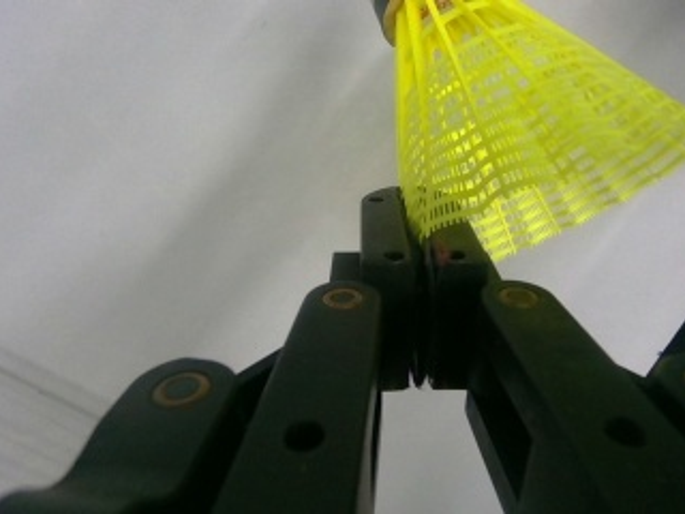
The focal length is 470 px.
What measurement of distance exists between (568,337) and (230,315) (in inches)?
4.39

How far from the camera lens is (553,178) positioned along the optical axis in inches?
3.55

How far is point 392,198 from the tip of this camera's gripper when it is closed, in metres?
0.017

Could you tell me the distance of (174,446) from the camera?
0.054 m

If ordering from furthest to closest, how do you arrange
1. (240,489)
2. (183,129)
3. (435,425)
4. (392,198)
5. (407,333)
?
1. (435,425)
2. (183,129)
3. (392,198)
4. (407,333)
5. (240,489)

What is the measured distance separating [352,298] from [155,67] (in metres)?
0.102

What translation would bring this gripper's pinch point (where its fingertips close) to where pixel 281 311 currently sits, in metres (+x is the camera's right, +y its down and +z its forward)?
(-0.034, 0.023, 0.050)

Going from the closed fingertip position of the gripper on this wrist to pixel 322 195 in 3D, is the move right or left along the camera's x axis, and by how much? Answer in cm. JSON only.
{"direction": "left", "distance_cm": 2.0}

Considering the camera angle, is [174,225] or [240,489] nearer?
[240,489]

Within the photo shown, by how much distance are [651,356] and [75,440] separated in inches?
8.62

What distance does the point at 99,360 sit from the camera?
0.148 metres

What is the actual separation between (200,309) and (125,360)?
27 mm

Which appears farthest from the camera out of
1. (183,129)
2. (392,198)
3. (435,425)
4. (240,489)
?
(435,425)

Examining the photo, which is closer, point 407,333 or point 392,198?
point 407,333

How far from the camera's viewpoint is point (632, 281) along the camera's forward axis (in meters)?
0.181

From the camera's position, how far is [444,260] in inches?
3.36

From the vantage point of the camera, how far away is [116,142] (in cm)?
14.1

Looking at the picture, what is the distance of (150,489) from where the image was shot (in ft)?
0.160

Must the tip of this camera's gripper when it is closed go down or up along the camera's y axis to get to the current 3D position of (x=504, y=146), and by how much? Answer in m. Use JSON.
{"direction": "up", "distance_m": 0.018}

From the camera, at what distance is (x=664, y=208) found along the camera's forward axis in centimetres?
17.9

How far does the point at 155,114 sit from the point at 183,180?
0.80 inches

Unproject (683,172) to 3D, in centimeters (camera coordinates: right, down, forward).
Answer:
(14.0, -3.5, 17.8)

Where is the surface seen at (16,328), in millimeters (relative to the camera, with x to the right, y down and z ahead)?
(-95, 21, 143)

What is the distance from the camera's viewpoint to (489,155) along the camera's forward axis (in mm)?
92

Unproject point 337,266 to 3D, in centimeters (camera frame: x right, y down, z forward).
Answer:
(-0.1, 0.2, 9.8)

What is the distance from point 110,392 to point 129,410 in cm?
10.4
